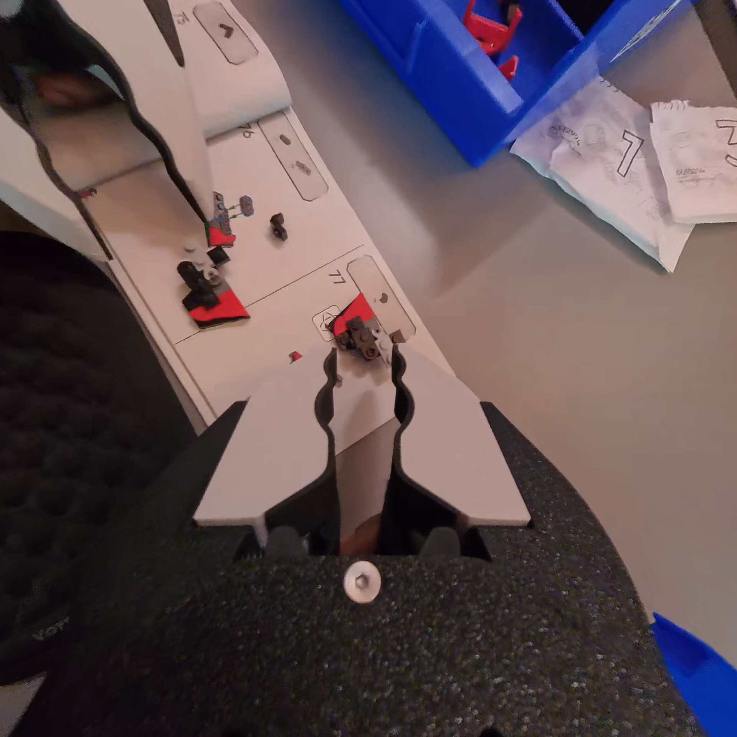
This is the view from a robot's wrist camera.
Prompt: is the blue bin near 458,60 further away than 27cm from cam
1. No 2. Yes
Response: 1.

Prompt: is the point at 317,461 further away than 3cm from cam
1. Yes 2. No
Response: 1.

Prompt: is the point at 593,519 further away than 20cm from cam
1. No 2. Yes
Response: 1.

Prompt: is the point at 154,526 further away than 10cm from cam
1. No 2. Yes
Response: 1.

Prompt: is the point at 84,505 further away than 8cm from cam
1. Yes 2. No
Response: 1.

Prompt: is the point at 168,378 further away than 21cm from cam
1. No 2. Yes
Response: 1.

